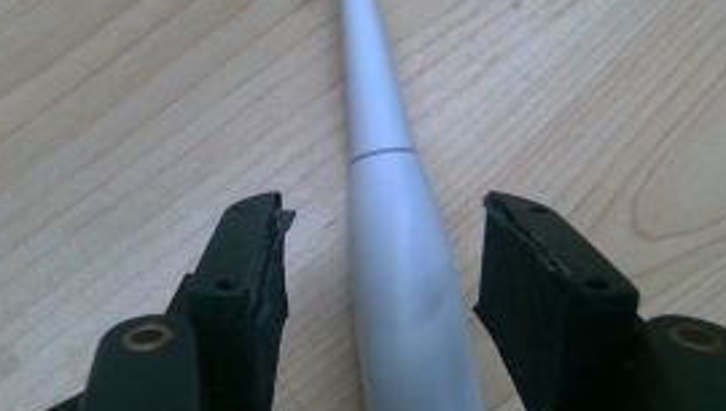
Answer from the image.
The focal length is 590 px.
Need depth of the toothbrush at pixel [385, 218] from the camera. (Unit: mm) about 136 mm
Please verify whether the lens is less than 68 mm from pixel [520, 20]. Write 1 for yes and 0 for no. 0
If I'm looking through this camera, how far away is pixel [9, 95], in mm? about 151 mm
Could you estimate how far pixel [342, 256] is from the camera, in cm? about 14.7 cm
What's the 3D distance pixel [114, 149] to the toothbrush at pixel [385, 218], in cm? about 7.4 cm
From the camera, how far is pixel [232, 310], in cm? about 7.2 cm
